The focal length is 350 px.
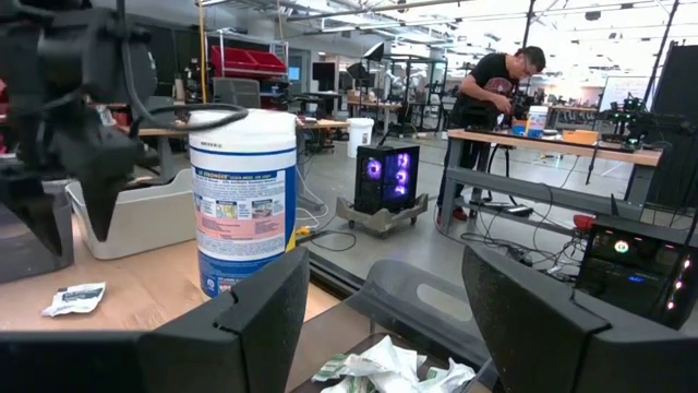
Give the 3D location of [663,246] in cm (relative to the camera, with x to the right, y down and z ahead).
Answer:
(145.7, 22.2, 163.5)

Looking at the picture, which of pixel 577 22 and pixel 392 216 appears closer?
pixel 392 216

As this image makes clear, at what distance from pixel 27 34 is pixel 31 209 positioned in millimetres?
152

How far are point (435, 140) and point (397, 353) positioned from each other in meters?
4.844

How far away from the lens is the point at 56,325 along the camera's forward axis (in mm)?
354

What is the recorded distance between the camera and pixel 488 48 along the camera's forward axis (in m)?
4.962

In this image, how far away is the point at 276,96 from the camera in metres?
4.006

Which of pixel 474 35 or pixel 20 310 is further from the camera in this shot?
pixel 474 35

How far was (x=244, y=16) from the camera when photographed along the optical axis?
4949mm

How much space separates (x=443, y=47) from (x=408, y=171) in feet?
10.276

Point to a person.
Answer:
(496, 81)

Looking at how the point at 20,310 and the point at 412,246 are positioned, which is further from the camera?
the point at 412,246

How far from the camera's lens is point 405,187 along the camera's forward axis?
9.125 ft

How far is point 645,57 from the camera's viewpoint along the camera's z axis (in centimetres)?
431.8

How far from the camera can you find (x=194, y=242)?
55.3cm

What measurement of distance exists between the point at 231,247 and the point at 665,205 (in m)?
3.563

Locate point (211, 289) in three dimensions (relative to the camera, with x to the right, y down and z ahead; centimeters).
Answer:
(-15.0, 9.9, 38.5)

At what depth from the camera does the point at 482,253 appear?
9.6 cm

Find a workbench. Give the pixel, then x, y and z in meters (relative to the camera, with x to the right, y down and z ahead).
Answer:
(545, 142), at (0.970, -0.275, 1.751)
